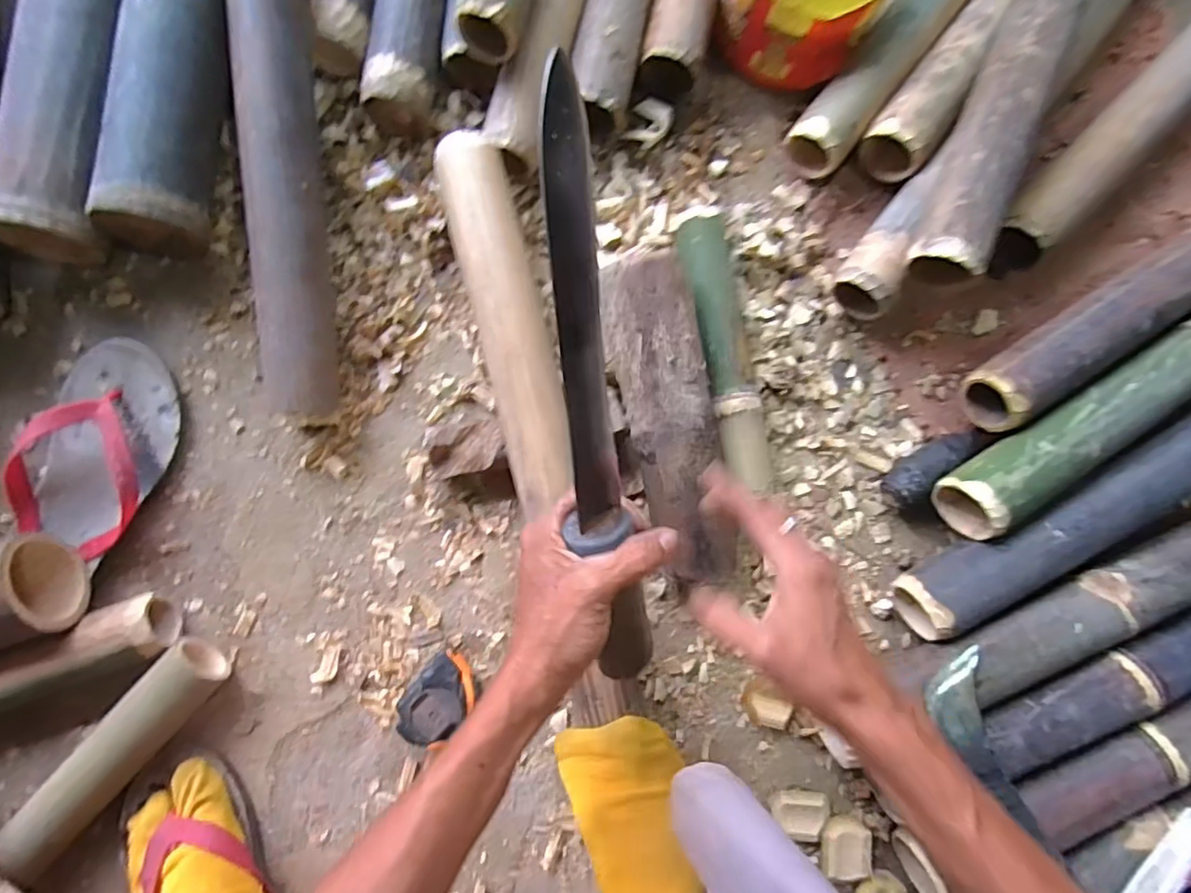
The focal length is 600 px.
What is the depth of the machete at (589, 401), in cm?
30.7
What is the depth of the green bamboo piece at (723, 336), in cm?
52.2
